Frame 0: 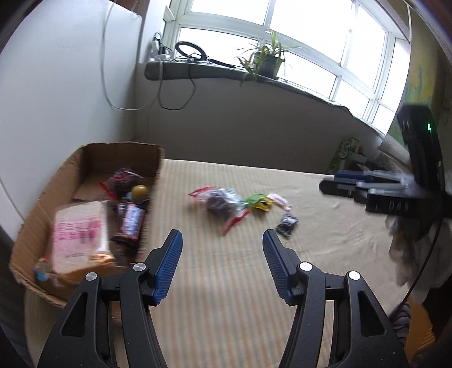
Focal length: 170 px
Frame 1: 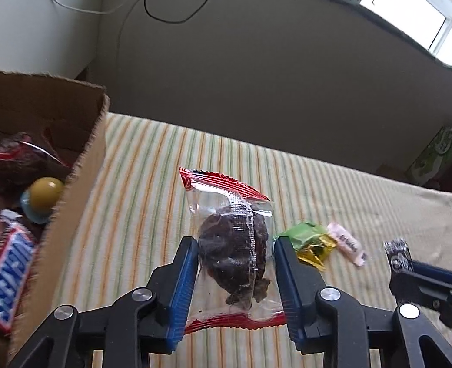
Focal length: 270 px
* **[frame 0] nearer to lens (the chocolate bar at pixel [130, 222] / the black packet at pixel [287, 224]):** The chocolate bar.
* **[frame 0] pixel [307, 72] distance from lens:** 1.198 meters.
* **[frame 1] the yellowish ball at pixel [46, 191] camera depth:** 0.144 meters.
